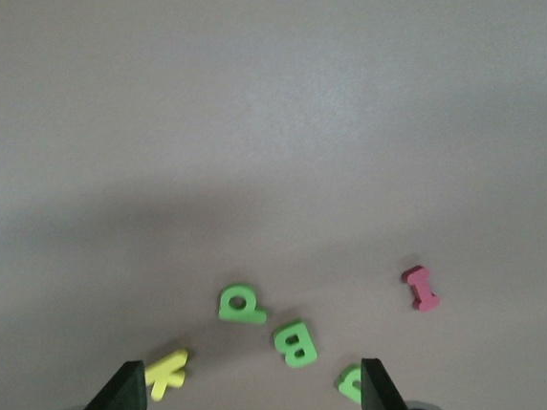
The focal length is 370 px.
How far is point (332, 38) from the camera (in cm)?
22.6
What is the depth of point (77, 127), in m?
0.22
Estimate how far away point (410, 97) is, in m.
0.24
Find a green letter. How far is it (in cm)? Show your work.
Pixel: (292, 338)
Opposite edges: (280, 351), (311, 338)
Size in the image = √((311 − 280)² + (351 − 338)²) = 34 px
True size ≈ 2.3 cm
Distance from the camera = focal length × true size / size in the image = 370 × 2.3 / 34 = 25.0 cm
